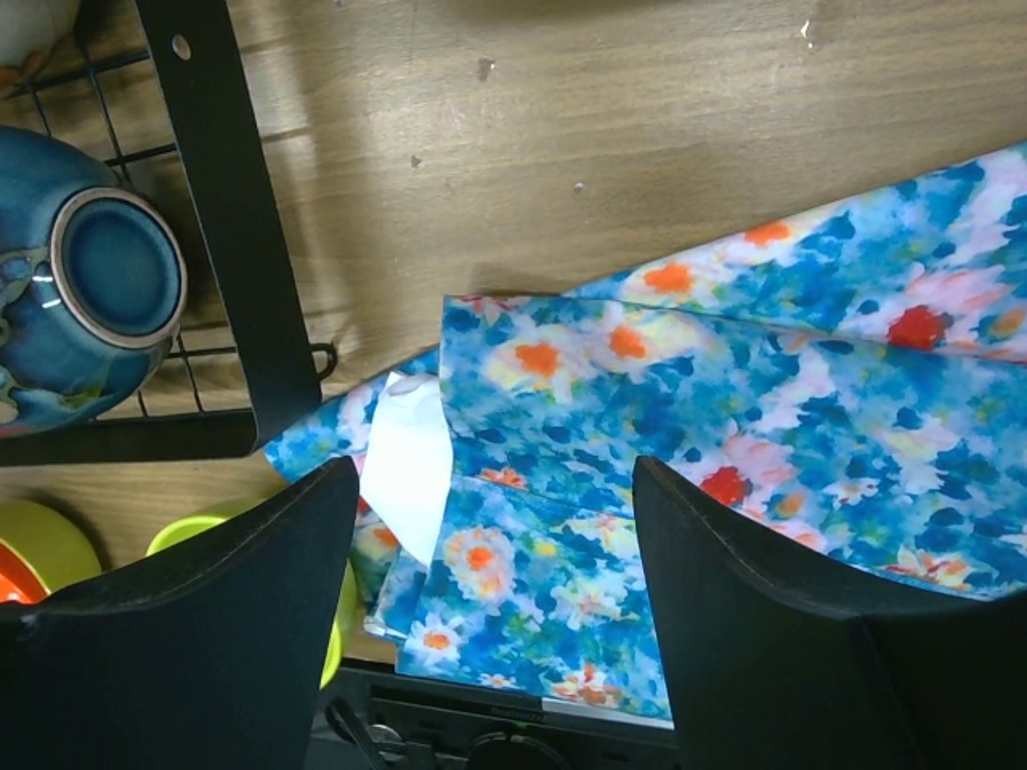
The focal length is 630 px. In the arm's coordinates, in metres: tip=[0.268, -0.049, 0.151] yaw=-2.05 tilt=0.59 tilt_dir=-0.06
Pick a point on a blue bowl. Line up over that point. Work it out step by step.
Blue bowl: pixel (90, 260)
Going straight down, the gripper lands at: (578, 344)
Gap right in the image: about -0.166 m
Gap up in the image: about 0.039 m
Image right, in the arm's axes = (cos(yaw), sin(yaw)) = (cos(-2.05), sin(-2.05)) = (-0.461, -0.887)
Image up, in the arm's axes = (-sin(yaw), cos(yaw)) = (0.887, -0.461)
Move = gap right * image right + gap up * image up = -0.166 * (-0.461, -0.887) + 0.039 * (0.887, -0.461) = (0.111, 0.129) m
Target = tip + move = (0.268, -0.049) + (0.111, 0.129) = (0.379, 0.080) m
Length of the move = sqrt(0.111^2 + 0.129^2) = 0.170 m
Already lined up (within 0.02 m)? 0.170 >= 0.02, so no
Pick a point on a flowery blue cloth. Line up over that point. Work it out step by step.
Flowery blue cloth: pixel (819, 361)
Going straight down, the gripper lands at: (578, 344)
Gap right in the image: about 0.092 m
Gap up in the image: about -0.002 m
Image right, in the arm's axes = (cos(yaw), sin(yaw)) = (cos(-2.05), sin(-2.05)) = (-0.461, -0.887)
Image up, in the arm's axes = (-sin(yaw), cos(yaw)) = (0.887, -0.461)
Move = gap right * image right + gap up * image up = 0.092 * (-0.461, -0.887) + (-0.002) * (0.887, -0.461) = (-0.044, -0.081) m
Target = tip + move = (0.268, -0.049) + (-0.044, -0.081) = (0.224, -0.130) m
Length of the move = sqrt((-0.044)^2 + (-0.081)^2) = 0.092 m
Already lined up (within 0.02 m)? 0.092 >= 0.02, so no
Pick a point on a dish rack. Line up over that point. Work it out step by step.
Dish rack: pixel (190, 36)
Going straight down, the gripper lands at: (578, 344)
Gap right in the image: about -0.137 m
Gap up in the image: about 0.115 m
Image right, in the arm's axes = (cos(yaw), sin(yaw)) = (cos(-2.05), sin(-2.05)) = (-0.461, -0.887)
Image up, in the arm's axes = (-sin(yaw), cos(yaw)) = (0.887, -0.461)
Move = gap right * image right + gap up * image up = -0.137 * (-0.461, -0.887) + 0.115 * (0.887, -0.461) = (0.165, 0.069) m
Target = tip + move = (0.268, -0.049) + (0.165, 0.069) = (0.433, 0.020) m
Length of the move = sqrt(0.165^2 + 0.069^2) = 0.179 m
Already lined up (within 0.02 m)? 0.179 >= 0.02, so no
